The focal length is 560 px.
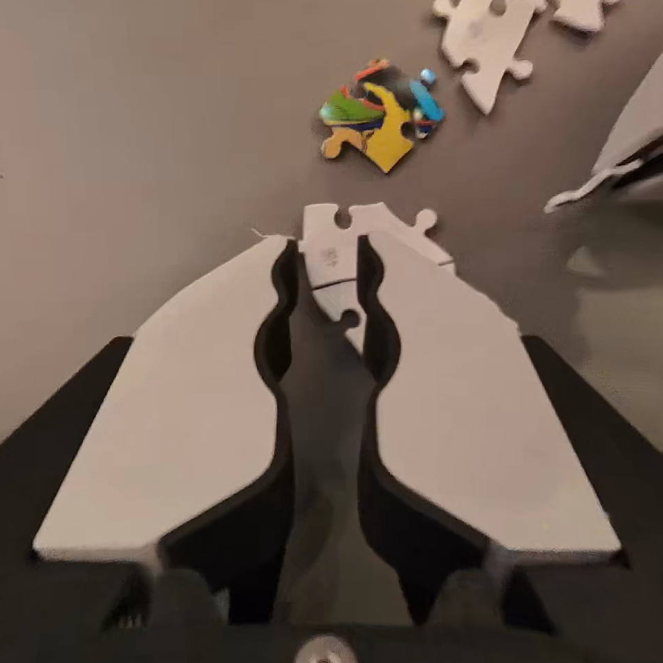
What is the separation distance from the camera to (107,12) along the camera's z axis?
15.7cm

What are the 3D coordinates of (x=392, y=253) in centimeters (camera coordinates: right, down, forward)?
(1.3, -1.7, 11.5)

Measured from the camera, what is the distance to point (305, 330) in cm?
15.6

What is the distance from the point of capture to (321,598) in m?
0.152

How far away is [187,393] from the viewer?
84 millimetres

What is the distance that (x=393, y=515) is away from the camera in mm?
72

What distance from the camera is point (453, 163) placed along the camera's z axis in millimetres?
164

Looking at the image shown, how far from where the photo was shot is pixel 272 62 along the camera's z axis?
16.1cm

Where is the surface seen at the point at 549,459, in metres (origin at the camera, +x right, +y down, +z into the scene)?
(0.028, 0.016, 0.075)

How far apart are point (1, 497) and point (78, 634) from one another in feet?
0.072

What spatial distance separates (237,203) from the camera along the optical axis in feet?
0.515

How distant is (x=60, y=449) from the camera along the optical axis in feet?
0.248

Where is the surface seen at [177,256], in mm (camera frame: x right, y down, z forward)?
(-43, -22, 154)
